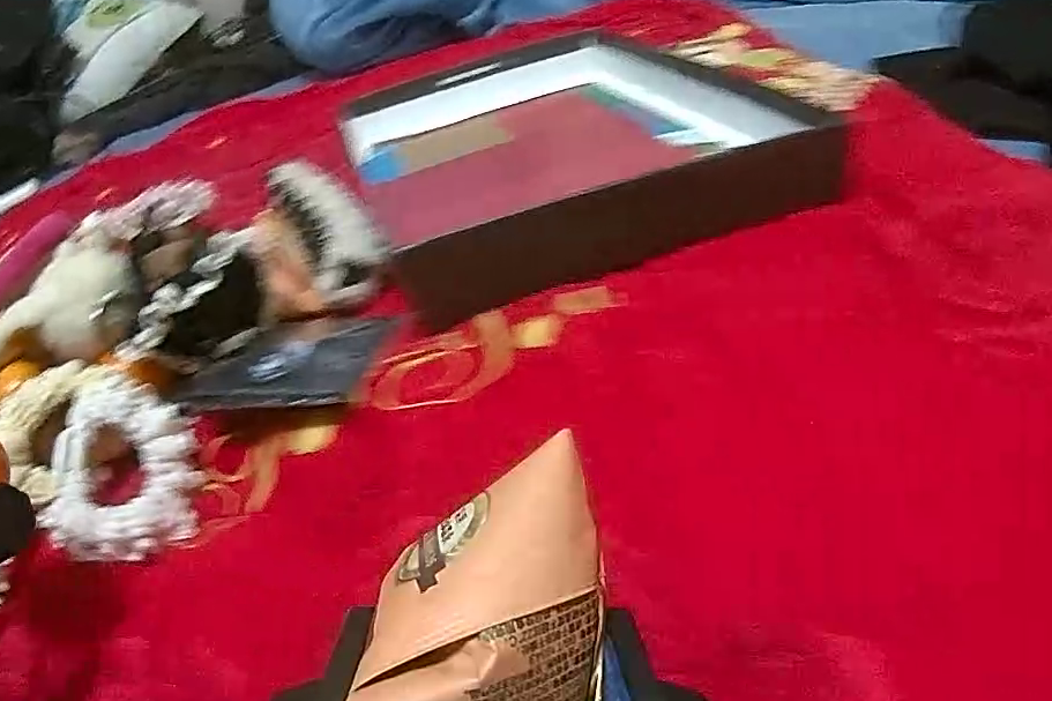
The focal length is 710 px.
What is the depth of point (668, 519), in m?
0.180
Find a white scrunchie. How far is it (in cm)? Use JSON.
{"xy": [159, 514], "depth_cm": 22.3}
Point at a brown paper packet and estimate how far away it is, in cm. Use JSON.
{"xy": [480, 654], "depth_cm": 9.0}
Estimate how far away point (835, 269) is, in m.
0.246
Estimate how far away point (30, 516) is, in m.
0.155
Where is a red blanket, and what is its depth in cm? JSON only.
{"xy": [942, 487], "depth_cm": 16.5}
